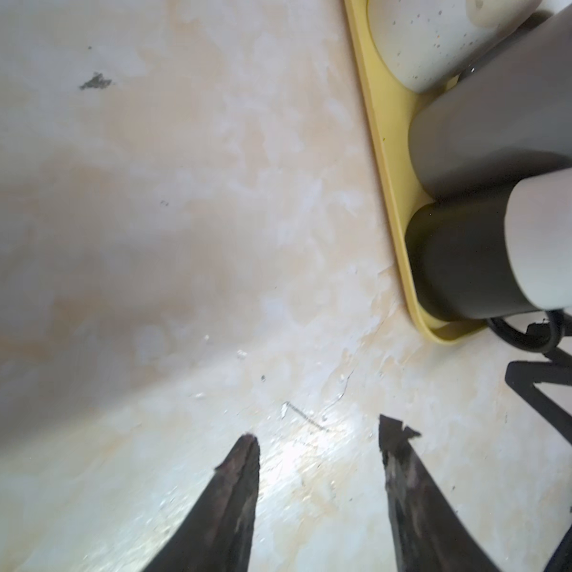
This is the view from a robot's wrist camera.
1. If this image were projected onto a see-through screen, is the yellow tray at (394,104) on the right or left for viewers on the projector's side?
right
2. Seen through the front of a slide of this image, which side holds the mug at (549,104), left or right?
right
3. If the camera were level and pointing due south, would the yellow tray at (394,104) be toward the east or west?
west
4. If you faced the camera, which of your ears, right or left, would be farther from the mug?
right
